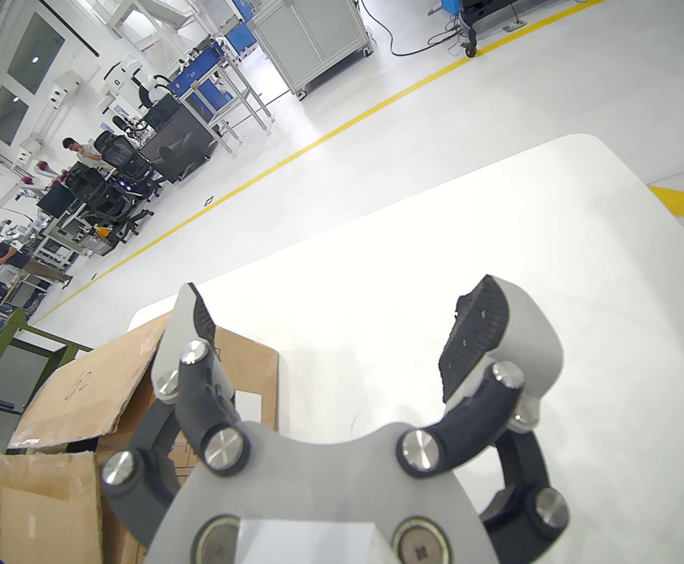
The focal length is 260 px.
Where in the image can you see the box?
(77, 397)

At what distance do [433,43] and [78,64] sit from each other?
619.2 cm

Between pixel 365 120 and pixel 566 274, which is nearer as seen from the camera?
pixel 566 274

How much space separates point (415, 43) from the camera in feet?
6.676

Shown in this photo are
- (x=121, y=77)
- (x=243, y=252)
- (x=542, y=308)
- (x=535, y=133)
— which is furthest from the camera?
(x=121, y=77)

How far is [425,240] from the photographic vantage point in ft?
1.128

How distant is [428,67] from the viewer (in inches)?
68.20

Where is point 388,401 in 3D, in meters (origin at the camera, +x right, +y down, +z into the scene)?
(0.046, 0.126, 0.278)

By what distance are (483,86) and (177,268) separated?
260.2 cm

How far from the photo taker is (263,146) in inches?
103.31

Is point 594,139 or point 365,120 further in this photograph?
point 365,120

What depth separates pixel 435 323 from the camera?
290 millimetres

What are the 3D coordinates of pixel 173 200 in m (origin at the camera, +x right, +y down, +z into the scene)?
(-2.353, -1.117, 3.409)

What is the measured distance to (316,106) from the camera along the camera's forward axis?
7.970 ft

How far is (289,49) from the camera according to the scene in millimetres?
2352

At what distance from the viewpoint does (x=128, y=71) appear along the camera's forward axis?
3400 mm

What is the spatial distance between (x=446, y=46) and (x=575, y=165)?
222.5cm

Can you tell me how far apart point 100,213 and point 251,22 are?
329.7 cm
